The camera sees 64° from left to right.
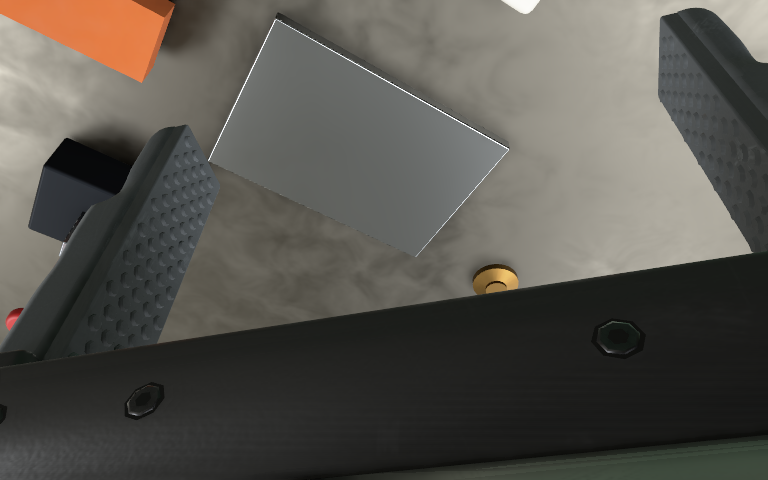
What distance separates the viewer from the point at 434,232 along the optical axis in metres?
0.70

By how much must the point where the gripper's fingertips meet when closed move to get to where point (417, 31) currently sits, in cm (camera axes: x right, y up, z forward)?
(2.3, 15.9, 41.4)

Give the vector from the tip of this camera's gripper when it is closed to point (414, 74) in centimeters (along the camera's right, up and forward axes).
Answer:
(2.2, 12.7, 44.2)

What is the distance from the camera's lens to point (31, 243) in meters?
0.76

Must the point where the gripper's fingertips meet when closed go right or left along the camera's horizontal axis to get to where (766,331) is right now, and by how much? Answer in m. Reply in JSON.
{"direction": "right", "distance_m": 0.027}

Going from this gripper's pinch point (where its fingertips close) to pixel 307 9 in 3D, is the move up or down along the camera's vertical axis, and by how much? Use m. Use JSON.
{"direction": "up", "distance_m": 0.175}

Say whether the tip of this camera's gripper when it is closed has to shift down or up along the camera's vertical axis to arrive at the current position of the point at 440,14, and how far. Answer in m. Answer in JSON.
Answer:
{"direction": "up", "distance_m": 0.170}

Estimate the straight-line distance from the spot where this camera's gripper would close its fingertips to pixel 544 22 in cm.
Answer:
45.6

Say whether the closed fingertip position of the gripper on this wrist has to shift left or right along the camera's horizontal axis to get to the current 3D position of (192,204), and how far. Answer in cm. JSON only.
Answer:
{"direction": "left", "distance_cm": 5.3}

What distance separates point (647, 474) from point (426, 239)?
2.176ft

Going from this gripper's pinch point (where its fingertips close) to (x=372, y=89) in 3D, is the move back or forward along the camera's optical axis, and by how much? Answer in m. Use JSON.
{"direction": "forward", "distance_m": 0.438}

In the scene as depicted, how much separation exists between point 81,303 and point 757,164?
11.3cm

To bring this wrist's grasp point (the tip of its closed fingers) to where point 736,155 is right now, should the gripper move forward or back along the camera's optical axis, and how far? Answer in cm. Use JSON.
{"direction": "back", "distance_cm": 4.6}

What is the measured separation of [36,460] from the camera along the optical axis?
0.07 metres

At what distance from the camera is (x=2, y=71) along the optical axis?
0.61m

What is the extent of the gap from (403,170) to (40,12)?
35.5cm

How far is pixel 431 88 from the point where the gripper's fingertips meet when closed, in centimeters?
46.7

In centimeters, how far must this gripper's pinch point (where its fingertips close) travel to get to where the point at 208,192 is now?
5.7

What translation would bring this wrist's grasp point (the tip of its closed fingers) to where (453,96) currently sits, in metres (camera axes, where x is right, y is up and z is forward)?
(0.060, 0.109, 0.456)

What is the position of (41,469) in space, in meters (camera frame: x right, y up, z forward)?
(-0.036, -0.024, 0.065)
